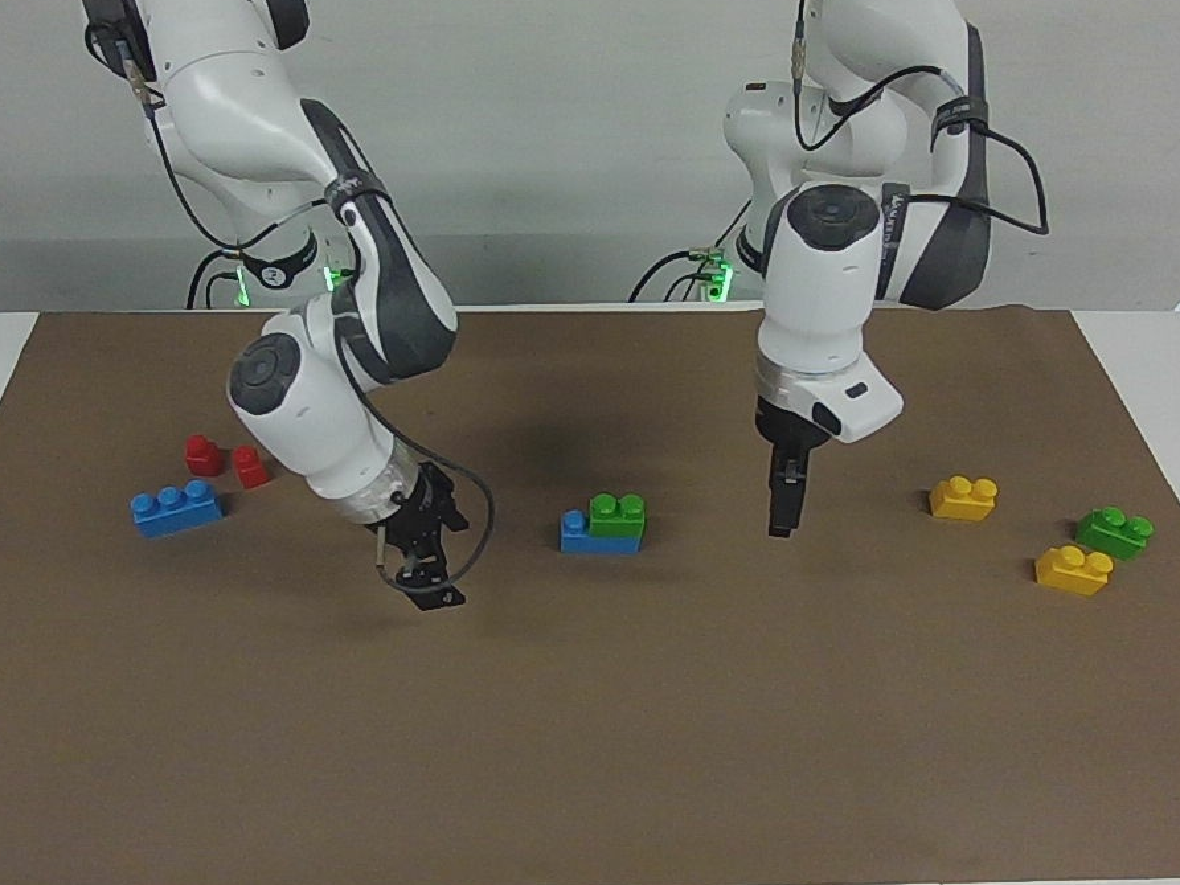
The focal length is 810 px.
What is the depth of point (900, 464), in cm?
108.0
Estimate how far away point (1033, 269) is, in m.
2.06
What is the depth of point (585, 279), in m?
2.04
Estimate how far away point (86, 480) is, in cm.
104.7
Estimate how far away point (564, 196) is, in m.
1.83
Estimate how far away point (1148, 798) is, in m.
0.84
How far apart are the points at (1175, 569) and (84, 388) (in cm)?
145.1
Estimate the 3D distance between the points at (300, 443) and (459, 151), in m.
1.26
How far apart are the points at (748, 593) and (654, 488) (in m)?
0.18
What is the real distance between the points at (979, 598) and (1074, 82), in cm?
130.0
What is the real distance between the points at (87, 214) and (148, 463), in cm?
104.3
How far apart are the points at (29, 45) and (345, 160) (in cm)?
122.9
